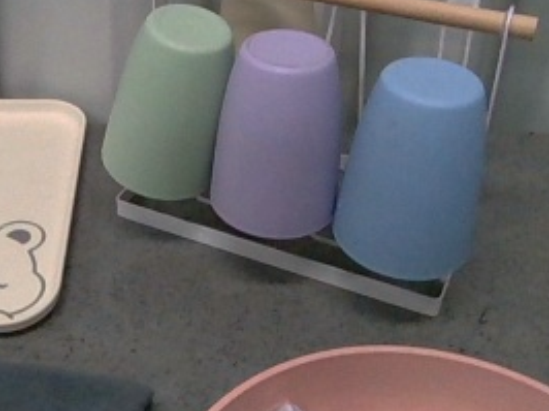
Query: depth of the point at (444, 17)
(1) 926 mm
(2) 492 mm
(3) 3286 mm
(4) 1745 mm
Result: 2
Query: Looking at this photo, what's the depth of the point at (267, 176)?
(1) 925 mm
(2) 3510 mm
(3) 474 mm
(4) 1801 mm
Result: 3
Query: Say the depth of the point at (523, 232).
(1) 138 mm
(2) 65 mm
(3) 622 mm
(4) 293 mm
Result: 3
